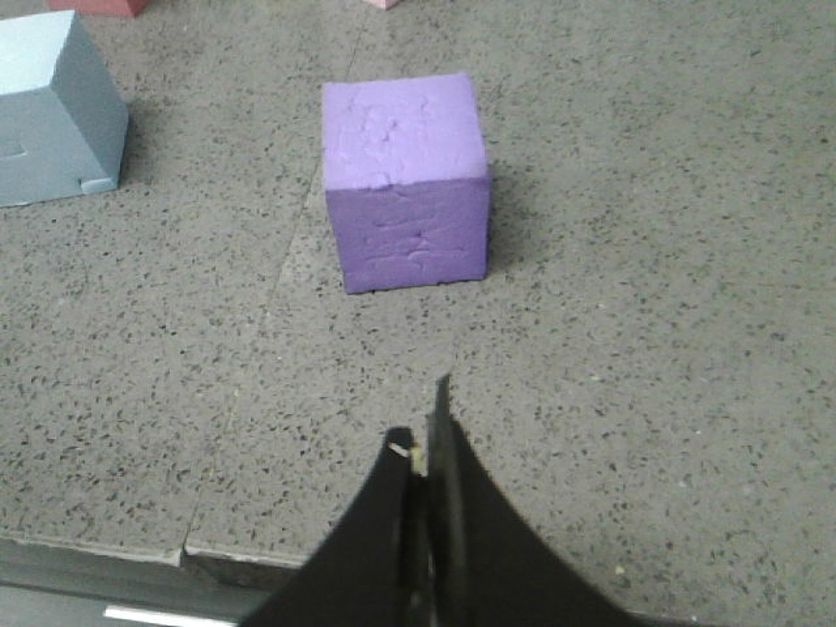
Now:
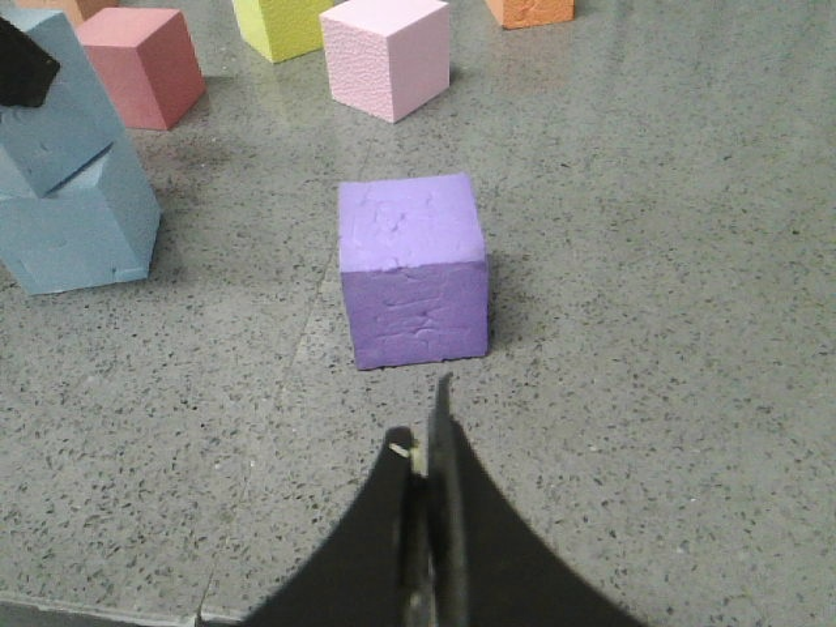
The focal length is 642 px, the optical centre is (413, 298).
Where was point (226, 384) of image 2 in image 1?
[206, 308]
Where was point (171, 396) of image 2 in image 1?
[148, 320]
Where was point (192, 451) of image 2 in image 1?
[172, 379]
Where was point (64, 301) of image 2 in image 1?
[29, 214]
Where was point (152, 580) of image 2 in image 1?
[134, 514]
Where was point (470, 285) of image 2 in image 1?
[469, 204]
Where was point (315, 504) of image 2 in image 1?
[303, 436]
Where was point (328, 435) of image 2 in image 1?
[316, 363]
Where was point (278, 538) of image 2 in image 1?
[265, 471]
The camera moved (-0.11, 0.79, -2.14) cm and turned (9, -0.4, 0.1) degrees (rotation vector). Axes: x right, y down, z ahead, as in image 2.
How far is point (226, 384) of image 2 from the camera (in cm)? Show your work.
Same point in image 1: (206, 308)
Lens distortion: small
Corrected for the turn = (206, 308) rotated by (-9, 0.4, -0.1) degrees = (208, 410)
Parallax in y = 410 - 384 = 26 px
Pixels from centre = 410 - 298 = 112 px
Depth = (focal length * move down - pixels from centre * move ahead) / parallax = (642 * 0.79 - 112 * (-2.14)) / 26 = (507.18 - (-239.68)) / 26 = 746.86 / 26 = 28.7 cm
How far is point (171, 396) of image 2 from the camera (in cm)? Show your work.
Same point in image 1: (148, 320)
Lens distortion: small
Corrected for the turn = (148, 320) rotated by (-9, 0.4, -0.1) degrees = (149, 423)
Parallax in y = 423 - 396 = 27 px
Pixels from centre = 423 - 298 = 125 px
Depth = (focal length * move down - pixels from centre * move ahead) / parallax = (642 * 0.79 - 125 * (-2.14)) / 27 = (507.18 - (-267.5)) / 27 = 774.68 / 27 = 28.7 cm
